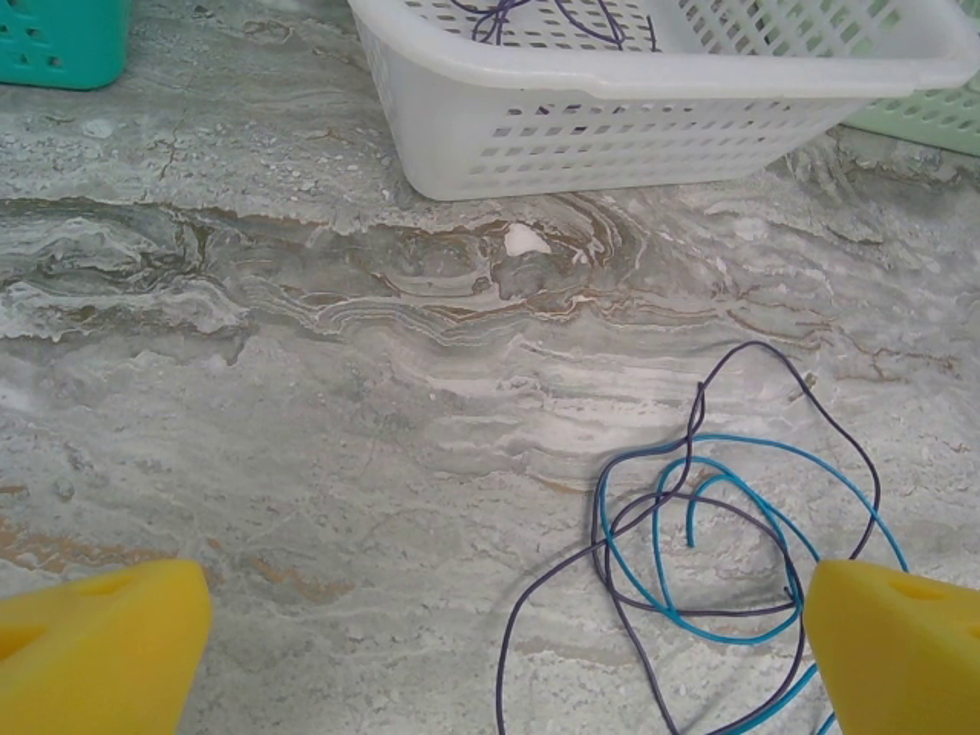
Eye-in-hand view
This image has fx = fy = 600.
> how far forward must the claw go to be level with the marble
[inches] Round it. Leave out the unit.
5
> how far forward must the claw go to be level with the teal basket located at x=66, y=45
[inches] Round it. Leave out the unit.
7
> how far forward must the claw go to be level with the white basket located at x=548, y=111
[inches] Round it. Leave out the unit.
6
> Need the left-right offset of the marble wrt the fingertips. [inches] Round it. Leave out the unit. Count right as positive.
-3
> Compute the up-down displacement of the teal basket located at x=66, y=45 from the gripper's pointing axis in the end effector's frame. [inches] Round it. Leave out the unit. Count up as positive.
3
> So if I just push forward from here, do I pass within 1.3 inches of the white basket located at x=548, y=111? Yes or no?
No
> Give me the side offset to the teal basket located at x=66, y=45, measured from the fingertips. [inches] Round it. Leave out the unit. Use signs: + is right.
-6
